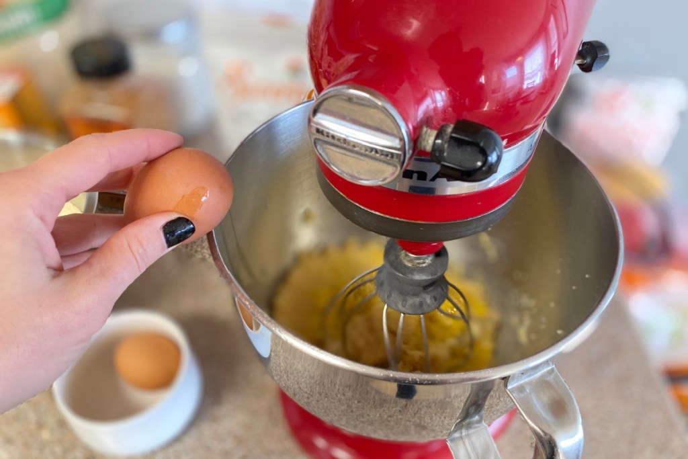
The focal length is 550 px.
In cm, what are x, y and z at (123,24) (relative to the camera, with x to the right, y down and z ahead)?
(-31, -29, 78)

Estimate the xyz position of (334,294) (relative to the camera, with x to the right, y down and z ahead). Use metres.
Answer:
(-0.01, 0.07, 0.59)

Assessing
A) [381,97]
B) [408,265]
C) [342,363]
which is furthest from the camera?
[408,265]

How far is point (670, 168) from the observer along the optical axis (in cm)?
94

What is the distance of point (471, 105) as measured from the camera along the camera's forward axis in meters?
0.27

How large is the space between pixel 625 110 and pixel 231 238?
0.66 m

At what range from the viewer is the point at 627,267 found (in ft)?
2.66

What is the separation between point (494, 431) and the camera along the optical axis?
507 millimetres

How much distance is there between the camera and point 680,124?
2.92 ft

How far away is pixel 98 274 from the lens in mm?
321

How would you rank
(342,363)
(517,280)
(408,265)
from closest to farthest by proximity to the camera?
(342,363), (408,265), (517,280)

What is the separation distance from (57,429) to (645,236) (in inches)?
31.2

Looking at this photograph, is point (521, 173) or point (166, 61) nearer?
point (521, 173)

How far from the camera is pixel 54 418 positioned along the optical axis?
546 mm

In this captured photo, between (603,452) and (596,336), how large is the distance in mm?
140

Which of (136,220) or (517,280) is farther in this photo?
(517,280)

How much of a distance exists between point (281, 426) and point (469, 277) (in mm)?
252

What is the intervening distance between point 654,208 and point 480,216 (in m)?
0.62

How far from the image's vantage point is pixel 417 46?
266 mm

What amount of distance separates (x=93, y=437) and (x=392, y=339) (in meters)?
0.28

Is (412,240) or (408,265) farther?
(408,265)

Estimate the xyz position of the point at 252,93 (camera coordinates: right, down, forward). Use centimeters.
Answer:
(-13, -20, 79)

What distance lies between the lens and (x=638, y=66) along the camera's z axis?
0.84 m
